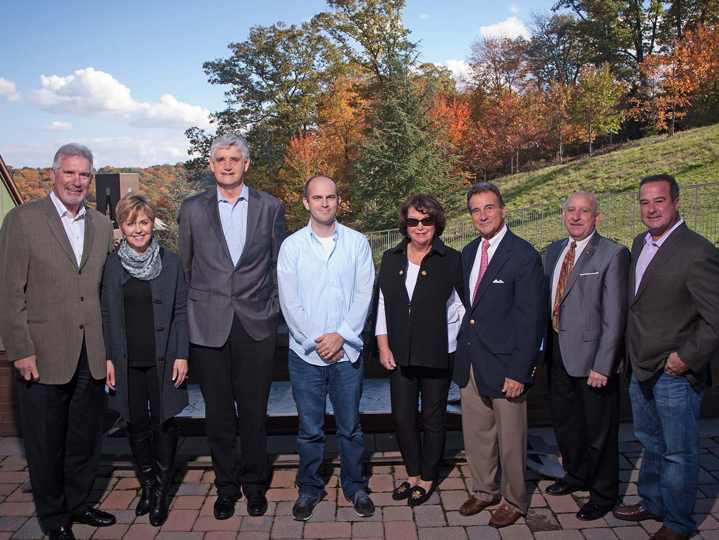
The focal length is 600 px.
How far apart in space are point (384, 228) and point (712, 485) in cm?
2253

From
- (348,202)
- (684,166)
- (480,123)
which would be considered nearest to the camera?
(684,166)

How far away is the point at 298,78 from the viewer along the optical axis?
40.2 metres

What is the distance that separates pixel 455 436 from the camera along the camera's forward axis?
4783mm

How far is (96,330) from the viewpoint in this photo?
3584mm

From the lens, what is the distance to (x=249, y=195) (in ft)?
12.4

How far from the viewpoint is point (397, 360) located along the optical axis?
369cm

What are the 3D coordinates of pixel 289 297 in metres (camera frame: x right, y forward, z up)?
(-0.43, 3.66, -0.17)

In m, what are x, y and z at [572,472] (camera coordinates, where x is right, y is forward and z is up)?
(1.39, 3.86, -1.32)

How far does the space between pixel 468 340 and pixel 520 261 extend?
574mm

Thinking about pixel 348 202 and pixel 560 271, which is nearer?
pixel 560 271

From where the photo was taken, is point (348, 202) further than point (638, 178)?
Yes

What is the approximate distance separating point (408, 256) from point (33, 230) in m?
2.19

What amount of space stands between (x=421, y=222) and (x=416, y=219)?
0.04 meters

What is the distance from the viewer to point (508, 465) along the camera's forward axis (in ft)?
11.7

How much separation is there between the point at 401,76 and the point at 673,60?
747 inches

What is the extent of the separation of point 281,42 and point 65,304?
3969 cm

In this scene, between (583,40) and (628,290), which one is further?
(583,40)

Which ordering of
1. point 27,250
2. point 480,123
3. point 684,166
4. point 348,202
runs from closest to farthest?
1. point 27,250
2. point 684,166
3. point 348,202
4. point 480,123

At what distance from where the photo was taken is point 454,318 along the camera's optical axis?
3.75 meters

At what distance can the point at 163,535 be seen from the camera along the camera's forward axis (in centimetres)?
350

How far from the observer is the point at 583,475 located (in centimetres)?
382

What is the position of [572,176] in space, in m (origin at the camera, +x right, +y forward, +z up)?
(10.52, 29.34, 4.62)
